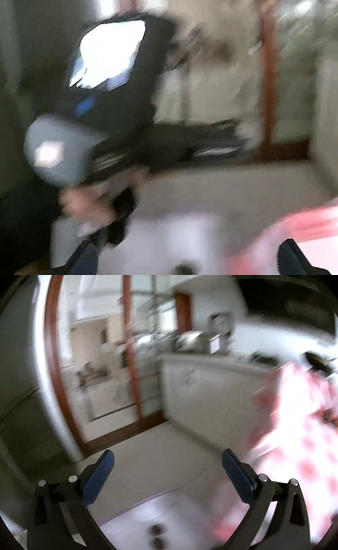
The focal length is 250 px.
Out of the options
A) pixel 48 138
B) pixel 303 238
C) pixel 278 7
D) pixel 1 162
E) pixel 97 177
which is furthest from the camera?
pixel 278 7

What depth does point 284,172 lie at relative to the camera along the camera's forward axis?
1.421m

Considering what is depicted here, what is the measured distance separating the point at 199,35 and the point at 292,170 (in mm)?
998

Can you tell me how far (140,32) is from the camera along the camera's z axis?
0.529 ft

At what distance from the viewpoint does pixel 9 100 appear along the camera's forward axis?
68.3 centimetres

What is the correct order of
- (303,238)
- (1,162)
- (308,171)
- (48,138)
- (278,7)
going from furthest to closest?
(308,171)
(278,7)
(1,162)
(303,238)
(48,138)

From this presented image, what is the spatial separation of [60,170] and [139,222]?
343mm

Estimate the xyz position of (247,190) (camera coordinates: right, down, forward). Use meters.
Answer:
(0.429, 0.284, 1.322)

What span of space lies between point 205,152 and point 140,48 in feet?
0.308

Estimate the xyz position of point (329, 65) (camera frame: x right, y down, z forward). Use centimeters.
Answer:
(78.1, -39.2, 104.5)

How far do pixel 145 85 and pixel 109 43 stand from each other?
0.048m

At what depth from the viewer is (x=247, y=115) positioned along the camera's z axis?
162.8cm

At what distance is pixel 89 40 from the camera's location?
0.638ft

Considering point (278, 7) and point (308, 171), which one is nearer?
point (278, 7)

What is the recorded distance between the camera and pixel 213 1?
4.342ft

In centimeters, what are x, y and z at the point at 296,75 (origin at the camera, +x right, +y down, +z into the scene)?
(77.5, -40.9, 140.4)

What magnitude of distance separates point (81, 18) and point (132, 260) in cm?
100.1

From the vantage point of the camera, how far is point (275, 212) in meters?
1.126

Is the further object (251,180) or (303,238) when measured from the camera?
(251,180)

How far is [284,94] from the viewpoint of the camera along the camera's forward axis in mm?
1466

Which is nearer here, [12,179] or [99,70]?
[99,70]

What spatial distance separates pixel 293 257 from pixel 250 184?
1357 mm

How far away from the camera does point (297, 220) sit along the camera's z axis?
22.8 centimetres
